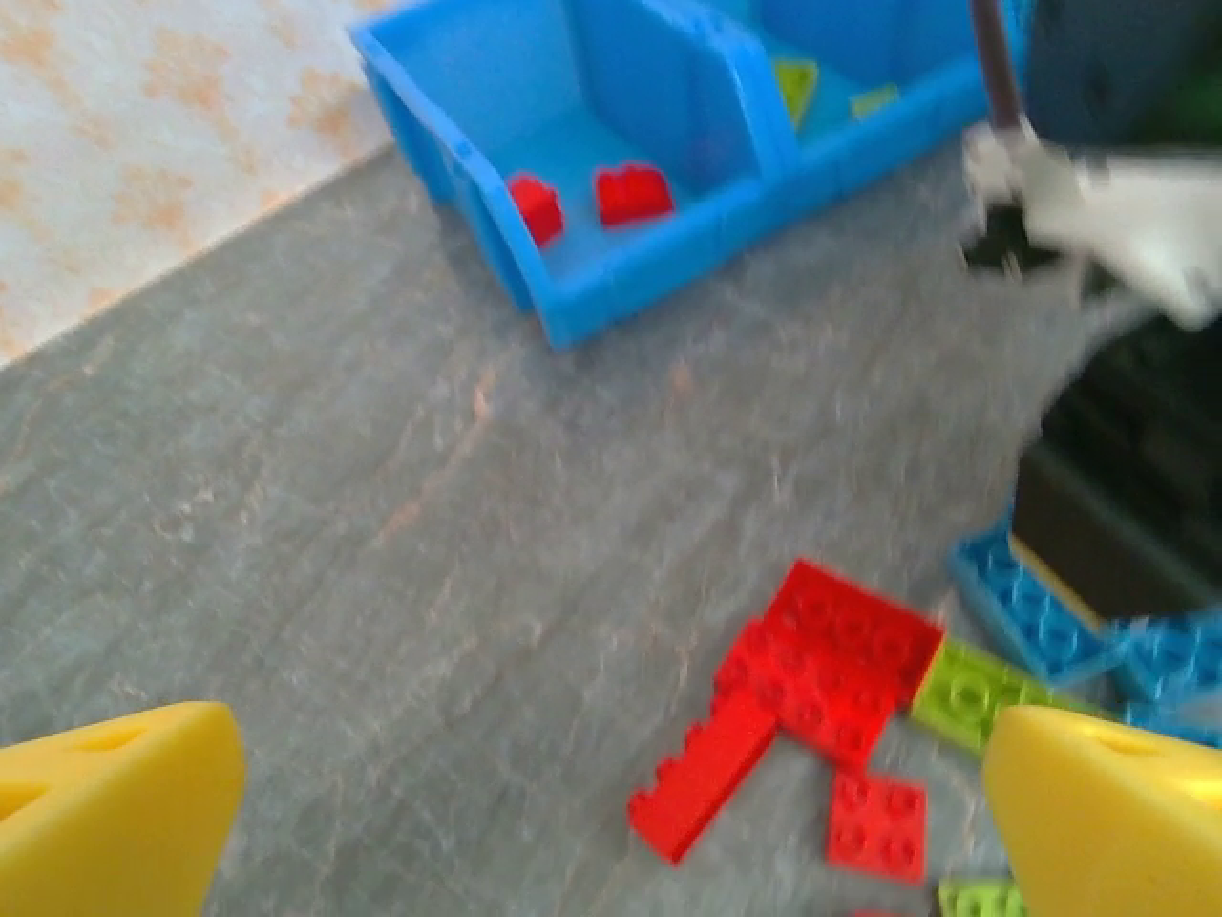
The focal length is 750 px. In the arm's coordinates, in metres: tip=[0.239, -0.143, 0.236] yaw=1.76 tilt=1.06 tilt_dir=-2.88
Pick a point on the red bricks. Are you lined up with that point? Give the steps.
Red bricks: at (821, 660)
Where the gripper would land if lowered vertically: (699, 894)
Gap right in the image ≈ 0.055 m
Gap up in the image ≈ 0.078 m
Image right, in the arm's axes = (cos(yaw), sin(yaw)) = (cos(1.76), sin(1.76)) = (-0.188, 0.982)
Image up, in the arm's axes = (-sin(yaw), cos(yaw)) = (-0.982, -0.188)
Move = gap right * image right + gap up * image up = 0.055 * (-0.188, 0.982) + 0.078 * (-0.982, -0.188) = (-0.087, 0.039) m
Goal = tip + move = (0.239, -0.143) + (-0.087, 0.039) = (0.152, -0.104) m
Distance to move = sqrt((-0.087)^2 + 0.039^2) = 0.095 m
Lined up (within 0.02 m)? 0.095 >= 0.02, so no
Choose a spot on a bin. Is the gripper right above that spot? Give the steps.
Bin: at (573, 306)
Where the gripper would land if lowered vertically: (699, 894)
Gap right in the image ≈ -0.043 m
Gap up in the image ≈ 0.260 m
Image right, in the arm's axes = (cos(yaw), sin(yaw)) = (cos(1.76), sin(1.76)) = (-0.188, 0.982)
Image up, in the arm's axes = (-sin(yaw), cos(yaw)) = (-0.982, -0.188)
Move = gap right * image right + gap up * image up = -0.043 * (-0.188, 0.982) + 0.260 * (-0.982, -0.188) = (-0.247, -0.091) m
Goal = tip + move = (0.239, -0.143) + (-0.247, -0.091) = (-0.008, -0.234) m
Distance to move = sqrt((-0.247)^2 + (-0.091)^2) = 0.263 m
Lined up (within 0.02 m)? 0.263 >= 0.02, so no
